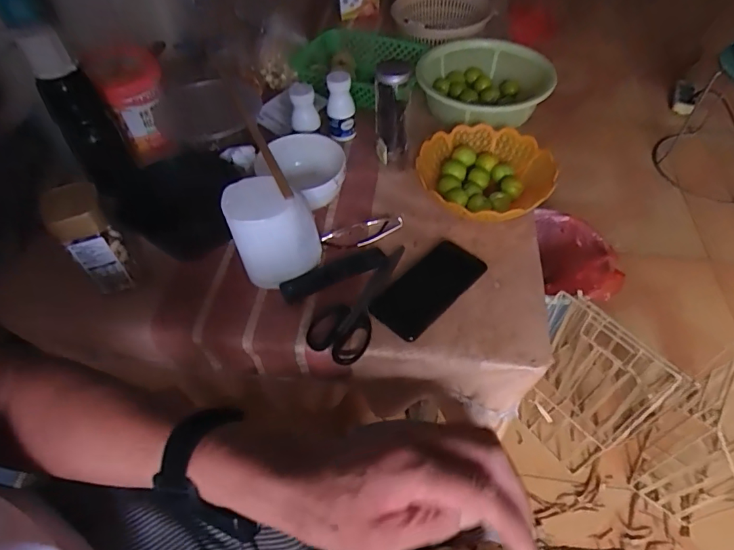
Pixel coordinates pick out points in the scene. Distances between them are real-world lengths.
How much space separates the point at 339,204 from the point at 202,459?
490 mm

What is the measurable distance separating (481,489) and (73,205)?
1.725 feet

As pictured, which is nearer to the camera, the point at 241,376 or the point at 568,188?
the point at 241,376

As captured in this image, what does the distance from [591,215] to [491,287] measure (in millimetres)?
817

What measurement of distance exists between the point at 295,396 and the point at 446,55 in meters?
0.681

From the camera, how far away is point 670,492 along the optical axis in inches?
32.09

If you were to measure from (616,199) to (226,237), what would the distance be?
1175 millimetres

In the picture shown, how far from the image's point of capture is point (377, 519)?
26.1 centimetres

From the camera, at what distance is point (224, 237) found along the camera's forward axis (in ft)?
2.148

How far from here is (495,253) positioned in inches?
25.67

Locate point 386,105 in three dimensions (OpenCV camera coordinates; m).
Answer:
(0.030, -0.259, 0.708)

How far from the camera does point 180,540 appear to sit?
15.47 inches

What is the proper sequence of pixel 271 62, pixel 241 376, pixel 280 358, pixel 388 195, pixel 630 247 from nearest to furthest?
pixel 280 358, pixel 241 376, pixel 388 195, pixel 271 62, pixel 630 247

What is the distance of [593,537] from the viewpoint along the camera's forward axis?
0.815m

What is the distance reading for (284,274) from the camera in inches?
24.18

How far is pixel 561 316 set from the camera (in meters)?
0.858

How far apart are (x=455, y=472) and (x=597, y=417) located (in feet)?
2.558

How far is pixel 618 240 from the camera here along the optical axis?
1.180 m

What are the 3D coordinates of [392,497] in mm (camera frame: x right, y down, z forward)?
(14, 124, 258)

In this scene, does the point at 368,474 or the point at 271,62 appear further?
the point at 271,62

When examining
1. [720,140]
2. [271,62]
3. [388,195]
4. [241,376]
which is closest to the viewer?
[241,376]

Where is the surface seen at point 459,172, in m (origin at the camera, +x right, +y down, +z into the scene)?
(0.145, -0.159, 0.722)

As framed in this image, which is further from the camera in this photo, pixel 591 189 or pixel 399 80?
pixel 591 189
